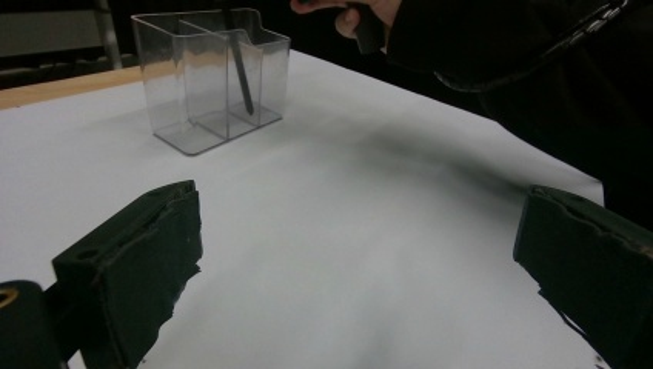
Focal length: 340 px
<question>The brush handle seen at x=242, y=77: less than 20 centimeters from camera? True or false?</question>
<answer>False</answer>
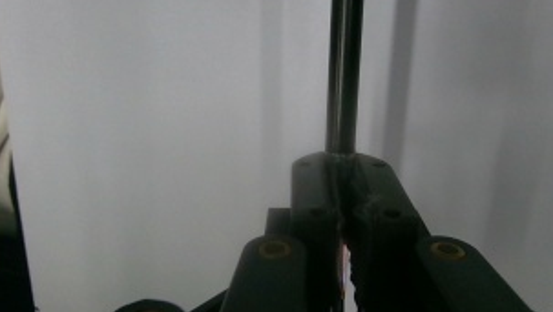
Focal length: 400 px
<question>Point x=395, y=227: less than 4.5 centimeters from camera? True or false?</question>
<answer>False</answer>
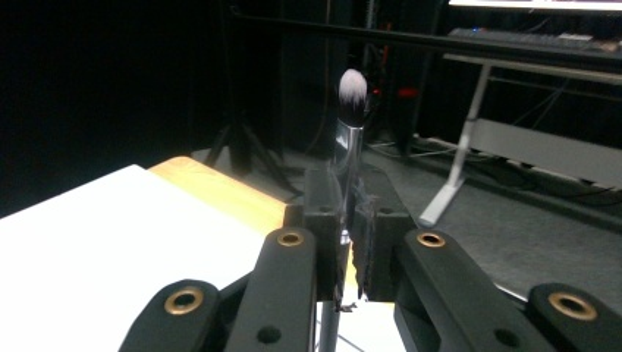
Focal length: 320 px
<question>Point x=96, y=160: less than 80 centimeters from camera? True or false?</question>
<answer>False</answer>
